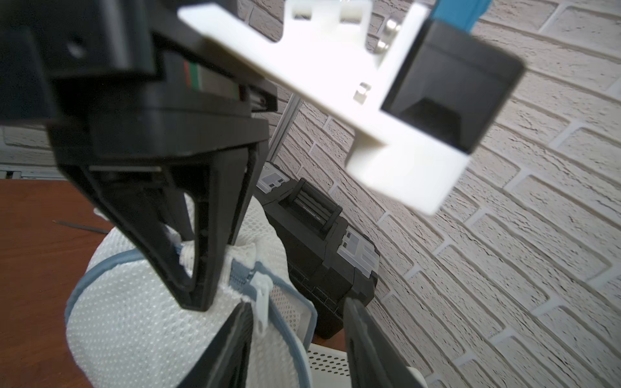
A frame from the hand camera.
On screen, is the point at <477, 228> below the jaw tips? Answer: No.
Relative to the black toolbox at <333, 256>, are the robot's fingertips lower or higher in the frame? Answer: The robot's fingertips are lower in the frame.
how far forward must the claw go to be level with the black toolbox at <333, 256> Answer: About 28 cm along the axis.
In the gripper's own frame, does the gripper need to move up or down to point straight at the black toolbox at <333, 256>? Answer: Go down.
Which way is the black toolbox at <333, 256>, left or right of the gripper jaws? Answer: Confirmed: right.
